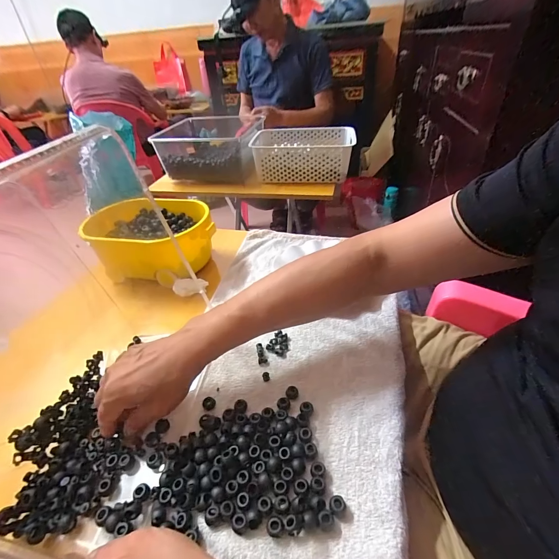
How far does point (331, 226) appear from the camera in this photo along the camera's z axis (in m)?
1.696

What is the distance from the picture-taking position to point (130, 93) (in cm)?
175.8

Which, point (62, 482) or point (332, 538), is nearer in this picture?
point (332, 538)

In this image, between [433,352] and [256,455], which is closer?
[256,455]

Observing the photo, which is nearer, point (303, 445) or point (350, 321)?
point (303, 445)

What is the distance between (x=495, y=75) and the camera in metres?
0.624

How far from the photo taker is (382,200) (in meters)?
1.587

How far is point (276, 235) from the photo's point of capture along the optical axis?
0.681 metres

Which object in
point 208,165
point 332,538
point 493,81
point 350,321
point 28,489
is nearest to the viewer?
point 332,538

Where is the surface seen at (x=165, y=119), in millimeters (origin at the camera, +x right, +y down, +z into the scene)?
(-791, -1106, 2118)

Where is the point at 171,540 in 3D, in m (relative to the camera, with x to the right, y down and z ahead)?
(-0.084, 0.204, 0.239)

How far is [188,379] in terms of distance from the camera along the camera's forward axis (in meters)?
0.329

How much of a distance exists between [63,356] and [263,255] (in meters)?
0.401

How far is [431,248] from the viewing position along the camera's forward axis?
0.333 m

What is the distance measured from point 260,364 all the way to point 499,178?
33.9 cm

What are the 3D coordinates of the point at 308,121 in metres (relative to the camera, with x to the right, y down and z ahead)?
(0.135, -0.742, 1.437)

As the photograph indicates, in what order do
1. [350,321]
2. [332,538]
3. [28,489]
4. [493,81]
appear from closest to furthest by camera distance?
1. [332,538]
2. [28,489]
3. [350,321]
4. [493,81]

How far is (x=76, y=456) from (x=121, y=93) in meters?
1.952

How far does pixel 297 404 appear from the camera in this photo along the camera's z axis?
0.370m

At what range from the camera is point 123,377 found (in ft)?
1.016

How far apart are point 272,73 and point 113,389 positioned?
1.478m

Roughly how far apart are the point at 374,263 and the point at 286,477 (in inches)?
9.46

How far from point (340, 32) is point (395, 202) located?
872 mm
